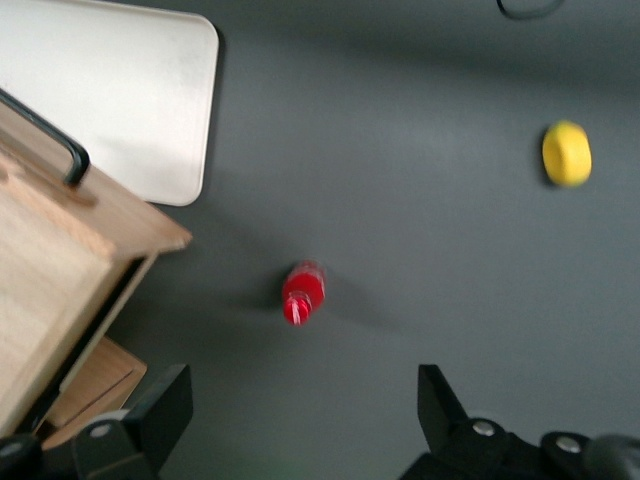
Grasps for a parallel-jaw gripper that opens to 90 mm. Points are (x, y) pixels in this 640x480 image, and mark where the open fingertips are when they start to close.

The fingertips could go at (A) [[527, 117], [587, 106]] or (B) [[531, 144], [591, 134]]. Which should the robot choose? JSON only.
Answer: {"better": "B", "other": "misses"}

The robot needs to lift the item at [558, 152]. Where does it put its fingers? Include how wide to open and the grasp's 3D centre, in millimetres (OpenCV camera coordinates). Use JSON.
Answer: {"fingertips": [[533, 169], [594, 159]], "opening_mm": 86, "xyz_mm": [337, -107, 538]}

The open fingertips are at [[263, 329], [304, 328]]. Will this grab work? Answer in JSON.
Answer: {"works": false, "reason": "slips"}

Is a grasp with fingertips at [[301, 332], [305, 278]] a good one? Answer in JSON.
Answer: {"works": true}

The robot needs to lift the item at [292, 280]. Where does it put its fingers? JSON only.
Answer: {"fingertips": [[278, 312], [319, 309]]}

